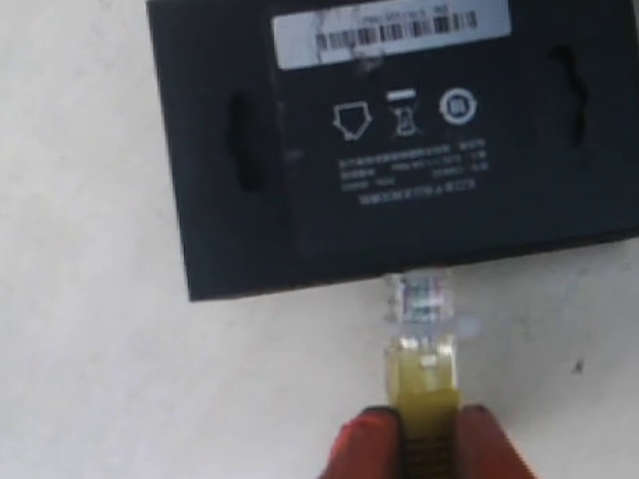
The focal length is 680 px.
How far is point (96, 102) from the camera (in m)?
0.14
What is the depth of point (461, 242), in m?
0.11
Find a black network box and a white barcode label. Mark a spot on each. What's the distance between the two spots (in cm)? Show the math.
Black network box: pixel (368, 124), depth: about 10.7 cm
White barcode label: pixel (419, 22), depth: about 10.6 cm
Gap in the image plane: about 1.8 cm
Depth gap = 10.7 - 10.6 = 0.1 cm
Total distance = sqrt(gap in the image plane^2 + depth gap^2) = sqrt(1.8^2 + 0.1^2) = 1.8 cm
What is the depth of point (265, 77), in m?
0.11
